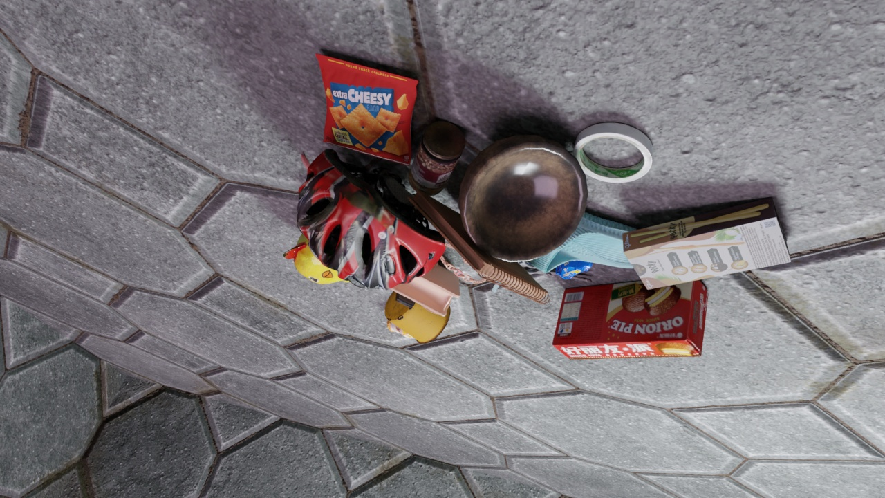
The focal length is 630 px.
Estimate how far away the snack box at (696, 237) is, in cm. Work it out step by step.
Endpoints: (631, 265), (781, 227)
True size ~ 20.5 cm
Size in pixels = sqrt((781 - 631)**2 + (265 - 227)**2) = 155 px
Distance from the camera = focal length * true size / size in pixels = 630 * 20.5 / 155 = 83.3 cm
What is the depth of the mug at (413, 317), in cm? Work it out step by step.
Endpoints: (384, 306), (446, 325)
True size ~ 13.0 cm
Size in pixels = sqrt((446 - 384)**2 + (325 - 306)**2) = 65 px
Distance from the camera = focal length * true size / size in pixels = 630 * 13.0 / 65 = 126.0 cm
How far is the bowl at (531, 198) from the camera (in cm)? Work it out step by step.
Endpoints: (459, 197), (587, 197)
True size ~ 16.3 cm
Size in pixels = 587 - 459 = 128 px
Distance from the camera = focal length * true size / size in pixels = 630 * 16.3 / 128 = 80.2 cm
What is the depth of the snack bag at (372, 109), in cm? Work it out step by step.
Endpoints: (315, 56), (417, 84)
True size ~ 13.7 cm
Size in pixels = sqrt((417 - 315)**2 + (84 - 56)**2) = 106 px
Distance from the camera = focal length * true size / size in pixels = 630 * 13.7 / 106 = 81.4 cm
